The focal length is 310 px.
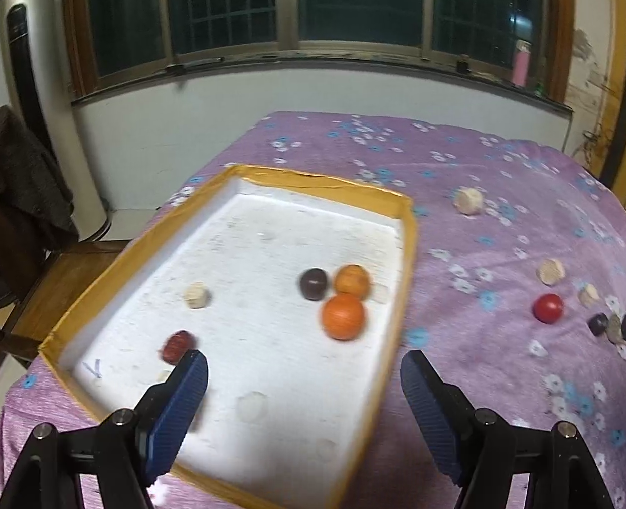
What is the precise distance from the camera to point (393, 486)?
5.54 inches

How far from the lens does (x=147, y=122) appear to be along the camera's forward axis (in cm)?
137.3

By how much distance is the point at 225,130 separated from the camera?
1.376m

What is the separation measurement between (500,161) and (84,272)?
1029 mm

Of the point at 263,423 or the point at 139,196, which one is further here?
the point at 139,196

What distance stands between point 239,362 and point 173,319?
71mm

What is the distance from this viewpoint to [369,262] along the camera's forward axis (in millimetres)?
293

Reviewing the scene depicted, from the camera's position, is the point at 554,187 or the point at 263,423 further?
the point at 554,187

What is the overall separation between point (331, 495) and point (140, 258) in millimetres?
242

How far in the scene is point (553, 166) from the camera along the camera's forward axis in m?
0.538

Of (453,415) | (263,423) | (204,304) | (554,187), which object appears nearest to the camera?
(453,415)

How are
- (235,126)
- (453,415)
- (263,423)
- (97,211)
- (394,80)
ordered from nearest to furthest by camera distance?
(453,415) → (263,423) → (394,80) → (235,126) → (97,211)

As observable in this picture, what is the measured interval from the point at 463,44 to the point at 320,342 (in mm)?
1552

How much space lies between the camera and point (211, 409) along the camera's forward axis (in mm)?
178

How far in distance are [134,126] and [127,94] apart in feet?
0.640

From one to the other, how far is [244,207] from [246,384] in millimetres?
221

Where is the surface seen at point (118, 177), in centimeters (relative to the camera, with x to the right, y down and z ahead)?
(-121.6, -50.1, 162.6)

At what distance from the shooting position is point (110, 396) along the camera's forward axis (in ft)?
0.563

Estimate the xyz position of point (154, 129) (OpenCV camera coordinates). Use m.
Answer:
(-0.833, -0.678, 1.399)

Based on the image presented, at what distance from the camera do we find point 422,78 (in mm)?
1089

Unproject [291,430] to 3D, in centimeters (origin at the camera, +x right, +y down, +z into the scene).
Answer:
(-1.3, 11.0, 17.0)

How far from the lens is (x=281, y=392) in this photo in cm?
19.1

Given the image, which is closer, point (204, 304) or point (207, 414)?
point (207, 414)
